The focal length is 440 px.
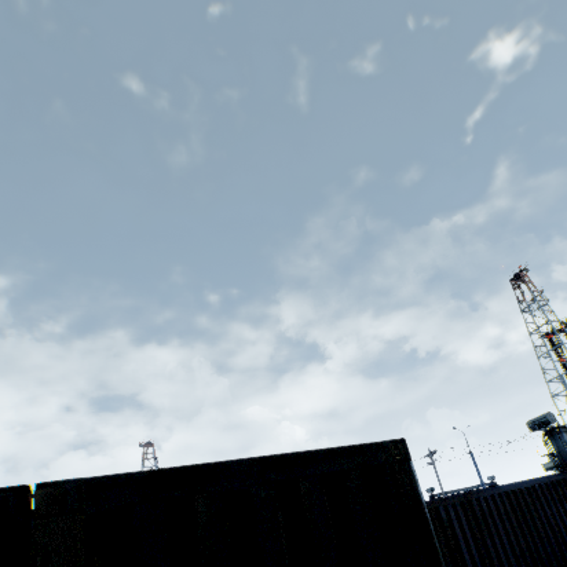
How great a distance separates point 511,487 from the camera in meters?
11.7

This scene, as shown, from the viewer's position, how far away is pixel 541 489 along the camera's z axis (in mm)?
12052

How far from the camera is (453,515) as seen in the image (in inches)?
415

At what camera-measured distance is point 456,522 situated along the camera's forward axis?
411 inches

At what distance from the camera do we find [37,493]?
2467 mm

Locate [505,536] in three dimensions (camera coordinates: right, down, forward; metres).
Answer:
(6.06, 6.95, 10.70)

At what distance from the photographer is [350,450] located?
326 centimetres

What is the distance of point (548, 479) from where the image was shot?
12322mm

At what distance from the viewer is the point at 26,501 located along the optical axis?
7.98ft

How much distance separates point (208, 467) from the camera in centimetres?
285
